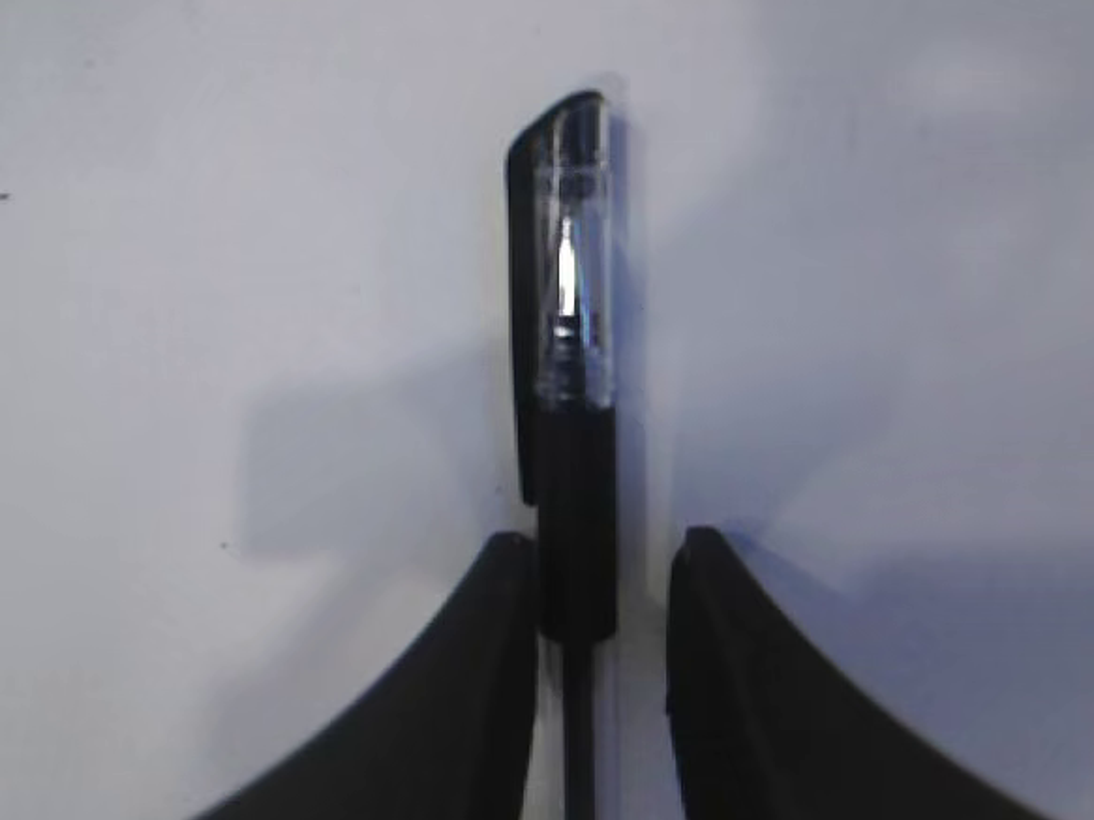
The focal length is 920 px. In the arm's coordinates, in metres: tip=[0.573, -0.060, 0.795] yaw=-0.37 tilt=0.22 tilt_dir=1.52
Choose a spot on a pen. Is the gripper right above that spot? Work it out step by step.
Pen: pixel (571, 381)
Spot straight below the gripper: (595, 557)
Error right in the picture ≈ -0.003 m
Error up in the picture ≈ 0.024 m
Picture right, in the arm's axes = (cos(yaw), sin(yaw)) = (cos(-0.37), sin(-0.37)) = (0.932, -0.362)
Picture up, in the arm's axes = (-sin(yaw), cos(yaw)) = (0.362, 0.932)
Move = error right × picture right + error up × picture up = -0.003 × (0.932, -0.362) + 0.024 × (0.362, 0.932) = (0.006, 0.023) m
Target = tip + move = (0.573, -0.060) + (0.006, 0.023) = (0.579, -0.037) m
Distance to move = √(0.006² + 0.023²) = 0.024 m
Lined up (within 0.02 m)? 0.024 ≥ 0.02, so no
